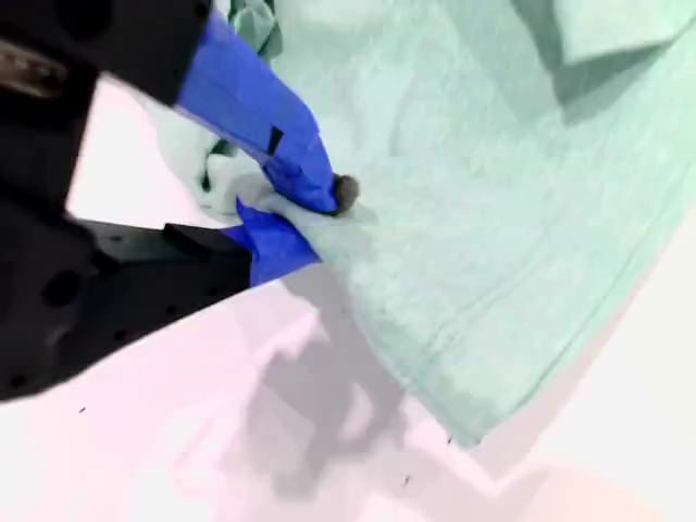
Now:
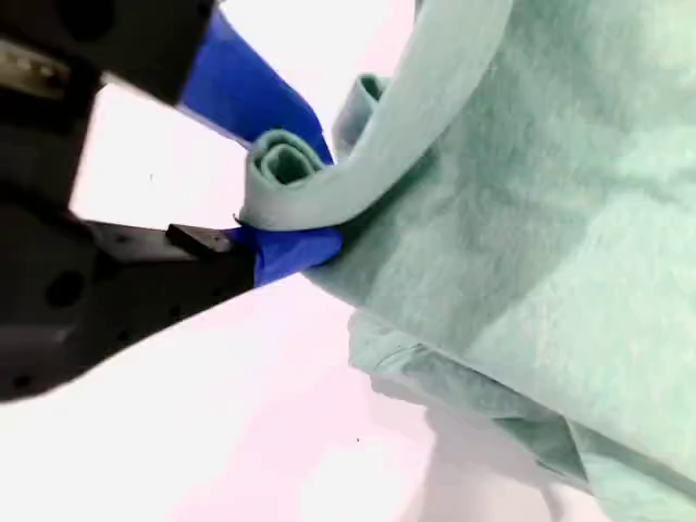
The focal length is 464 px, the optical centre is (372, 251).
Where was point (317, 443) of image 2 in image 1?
[131, 205]
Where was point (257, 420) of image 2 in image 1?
[85, 184]
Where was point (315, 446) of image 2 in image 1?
[130, 207]
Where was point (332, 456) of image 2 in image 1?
[140, 214]
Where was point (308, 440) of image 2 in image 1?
[125, 203]
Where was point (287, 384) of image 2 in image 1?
[120, 159]
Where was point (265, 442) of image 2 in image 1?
[88, 201]
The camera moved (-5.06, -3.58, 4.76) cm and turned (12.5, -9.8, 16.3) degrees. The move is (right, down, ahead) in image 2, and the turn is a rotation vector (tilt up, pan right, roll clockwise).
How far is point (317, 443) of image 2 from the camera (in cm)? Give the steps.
Match in image 1: (131, 205)
Lens distortion: too large to triangulate
Depth by eye ~ 21.0 cm
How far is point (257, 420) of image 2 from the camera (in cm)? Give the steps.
Match in image 1: (85, 184)
Lens distortion: too large to triangulate
Depth by eye ~ 24.2 cm
